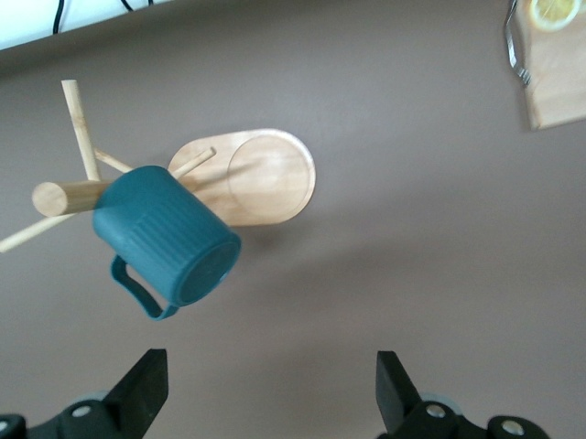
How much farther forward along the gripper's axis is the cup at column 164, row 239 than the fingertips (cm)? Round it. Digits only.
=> 10
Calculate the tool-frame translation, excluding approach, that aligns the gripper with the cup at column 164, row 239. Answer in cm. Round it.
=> left by 9 / up by 4
